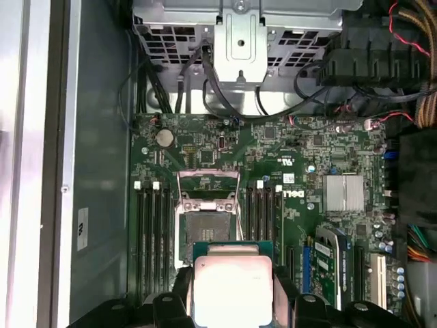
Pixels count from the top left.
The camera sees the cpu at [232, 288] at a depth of 14.4 cm.
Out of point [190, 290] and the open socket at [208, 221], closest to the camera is point [190, 290].
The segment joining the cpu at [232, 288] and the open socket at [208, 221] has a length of 16.8 cm.
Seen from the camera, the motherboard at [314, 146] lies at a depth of 32.3 cm.
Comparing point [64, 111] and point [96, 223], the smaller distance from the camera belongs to point [64, 111].
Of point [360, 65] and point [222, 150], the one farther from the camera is point [222, 150].
